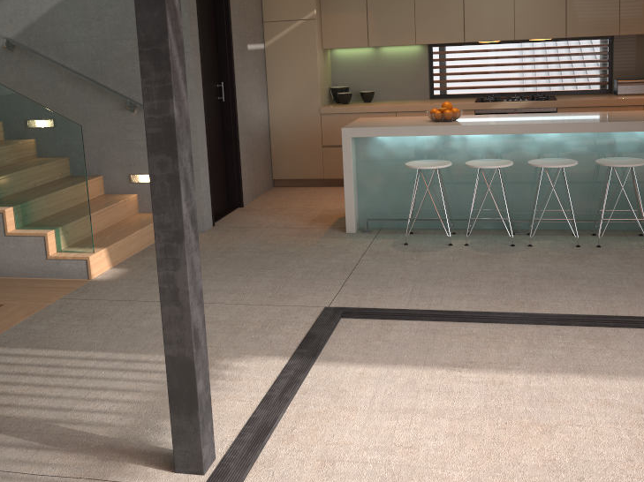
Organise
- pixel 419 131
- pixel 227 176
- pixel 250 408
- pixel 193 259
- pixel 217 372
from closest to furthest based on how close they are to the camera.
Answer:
1. pixel 193 259
2. pixel 250 408
3. pixel 217 372
4. pixel 419 131
5. pixel 227 176

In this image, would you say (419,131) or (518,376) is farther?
(419,131)

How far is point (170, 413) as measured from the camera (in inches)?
121

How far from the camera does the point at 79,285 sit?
5599 mm

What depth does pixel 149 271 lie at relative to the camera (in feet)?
19.2

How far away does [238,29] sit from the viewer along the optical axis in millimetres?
7699

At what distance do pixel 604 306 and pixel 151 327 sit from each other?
2.68 m

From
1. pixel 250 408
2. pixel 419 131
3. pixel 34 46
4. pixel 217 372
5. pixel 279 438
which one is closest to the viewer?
pixel 279 438

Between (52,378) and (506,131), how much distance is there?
3840 millimetres

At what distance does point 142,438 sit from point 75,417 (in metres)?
0.42

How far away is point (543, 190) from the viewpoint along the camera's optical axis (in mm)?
6350

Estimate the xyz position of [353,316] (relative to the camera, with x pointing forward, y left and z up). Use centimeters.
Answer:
(472, -19, -45)

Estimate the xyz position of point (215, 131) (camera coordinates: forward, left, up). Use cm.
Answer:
(754, 103, 107)

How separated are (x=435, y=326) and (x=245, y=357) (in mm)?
1120

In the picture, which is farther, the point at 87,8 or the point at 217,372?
the point at 87,8

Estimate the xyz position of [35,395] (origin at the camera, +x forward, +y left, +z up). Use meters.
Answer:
(3.88, 1.38, -0.74)

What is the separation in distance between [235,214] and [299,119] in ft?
5.20

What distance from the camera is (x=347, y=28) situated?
333 inches

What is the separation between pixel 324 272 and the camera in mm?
5598

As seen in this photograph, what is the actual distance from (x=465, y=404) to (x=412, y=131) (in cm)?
317

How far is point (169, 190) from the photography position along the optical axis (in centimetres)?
284

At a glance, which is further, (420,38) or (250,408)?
(420,38)

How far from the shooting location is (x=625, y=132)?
6086 millimetres
